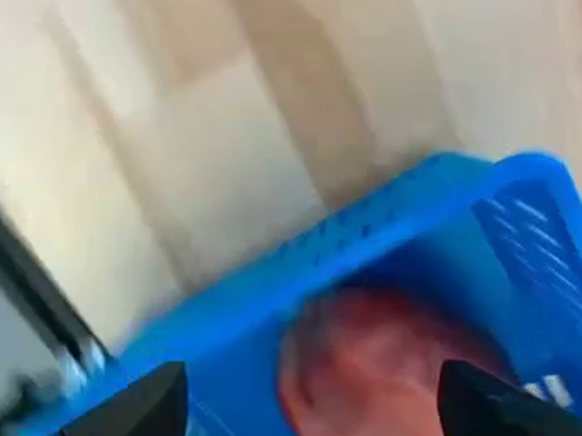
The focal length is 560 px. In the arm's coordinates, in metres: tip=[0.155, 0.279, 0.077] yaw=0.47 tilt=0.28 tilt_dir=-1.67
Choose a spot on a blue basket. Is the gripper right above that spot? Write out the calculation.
Blue basket: pixel (470, 234)
Going straight down, the gripper lands at: (345, 228)
Error right in the image ~ 0.039 m
Error up in the image ~ -0.004 m
Image right, in the arm's axes = (cos(yaw), sin(yaw)) = (cos(0.47), sin(0.47)) = (0.892, 0.453)
Image up, in the arm's axes = (-sin(yaw), cos(yaw)) = (-0.453, 0.892)
Move = error right * image right + error up * image up = 0.039 * (0.892, 0.453) + (-0.004) * (-0.453, 0.892) = (0.037, 0.014) m
Target = tip + move = (0.155, 0.279) + (0.037, 0.014) = (0.192, 0.293) m
Distance to move = sqrt(0.037**2 + 0.014**2) = 0.040 m
Lined up (within 0.02 m)? 0.040 >= 0.02, so no
